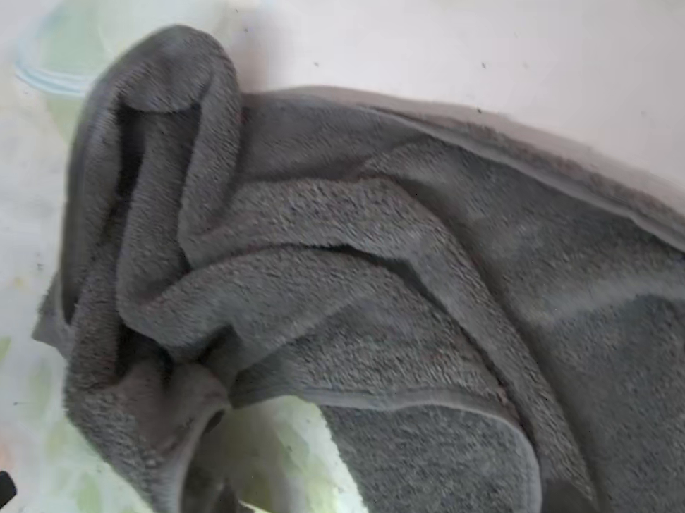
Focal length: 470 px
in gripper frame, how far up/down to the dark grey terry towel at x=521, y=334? Down by 8.2 centimeters
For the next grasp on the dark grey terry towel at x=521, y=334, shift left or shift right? Right
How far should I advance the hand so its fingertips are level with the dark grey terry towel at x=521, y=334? 15.7 centimeters
